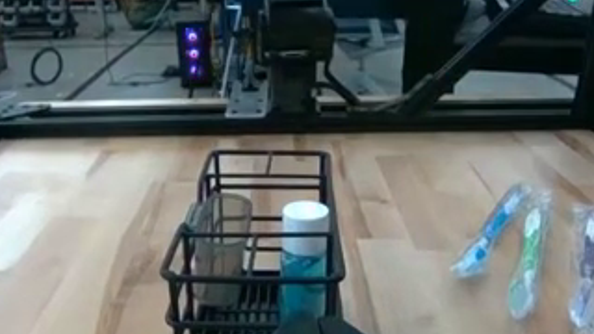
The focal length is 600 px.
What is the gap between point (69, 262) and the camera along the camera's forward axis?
503mm

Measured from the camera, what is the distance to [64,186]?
25.79 inches

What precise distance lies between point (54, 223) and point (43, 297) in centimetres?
13.3

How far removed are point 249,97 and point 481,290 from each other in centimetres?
44.8

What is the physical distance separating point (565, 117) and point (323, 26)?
343mm

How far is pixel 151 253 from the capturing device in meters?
0.52

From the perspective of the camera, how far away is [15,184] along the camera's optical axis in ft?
2.16

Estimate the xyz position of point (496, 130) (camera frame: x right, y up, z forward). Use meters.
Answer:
(0.262, 0.046, 0.819)

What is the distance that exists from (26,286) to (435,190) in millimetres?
413

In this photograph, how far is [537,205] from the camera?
600 mm

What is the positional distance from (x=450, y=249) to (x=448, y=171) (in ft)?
0.60

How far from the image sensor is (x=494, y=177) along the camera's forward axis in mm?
681

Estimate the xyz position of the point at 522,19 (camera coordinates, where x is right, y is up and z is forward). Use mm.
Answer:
(276, 179, 778)

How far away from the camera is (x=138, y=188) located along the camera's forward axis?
651 mm

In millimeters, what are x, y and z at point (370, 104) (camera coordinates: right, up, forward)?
(97, 82, 832)

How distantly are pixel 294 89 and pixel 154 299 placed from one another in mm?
397

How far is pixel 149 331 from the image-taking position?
42.3 cm

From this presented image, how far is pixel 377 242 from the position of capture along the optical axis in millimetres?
542
